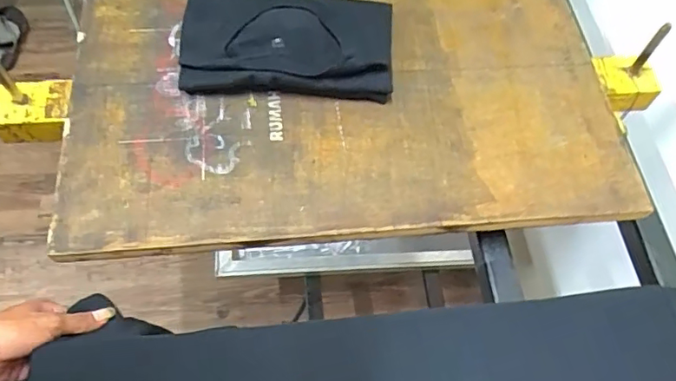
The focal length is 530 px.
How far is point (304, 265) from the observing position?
46.91 inches

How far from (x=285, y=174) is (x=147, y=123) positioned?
16.2 cm

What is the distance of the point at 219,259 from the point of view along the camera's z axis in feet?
3.754

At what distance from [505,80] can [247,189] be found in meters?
0.329

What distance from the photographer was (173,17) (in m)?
0.648

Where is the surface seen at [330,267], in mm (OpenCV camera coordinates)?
(-18, 176, 1192)

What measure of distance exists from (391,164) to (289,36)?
0.585 feet

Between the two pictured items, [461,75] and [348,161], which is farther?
[461,75]

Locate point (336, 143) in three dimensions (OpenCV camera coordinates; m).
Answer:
(-0.002, -0.049, 0.570)

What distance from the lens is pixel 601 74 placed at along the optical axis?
67.8 cm

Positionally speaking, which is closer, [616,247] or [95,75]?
[95,75]

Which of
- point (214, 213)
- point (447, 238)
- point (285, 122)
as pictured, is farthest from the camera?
point (447, 238)

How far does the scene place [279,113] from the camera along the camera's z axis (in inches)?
22.95

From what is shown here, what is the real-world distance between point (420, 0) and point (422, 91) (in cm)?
15.0

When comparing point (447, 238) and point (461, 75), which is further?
point (447, 238)

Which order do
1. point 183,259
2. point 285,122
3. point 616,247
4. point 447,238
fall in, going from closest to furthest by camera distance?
point 285,122 < point 616,247 < point 447,238 < point 183,259

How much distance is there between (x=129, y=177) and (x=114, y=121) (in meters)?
0.082

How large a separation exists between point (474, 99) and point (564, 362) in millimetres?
302

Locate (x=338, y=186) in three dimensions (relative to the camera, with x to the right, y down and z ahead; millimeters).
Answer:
(1, -4, 543)

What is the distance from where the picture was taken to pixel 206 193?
0.531 metres

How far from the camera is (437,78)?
63.4cm

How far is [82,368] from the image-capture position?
446 millimetres

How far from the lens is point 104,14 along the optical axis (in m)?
0.654
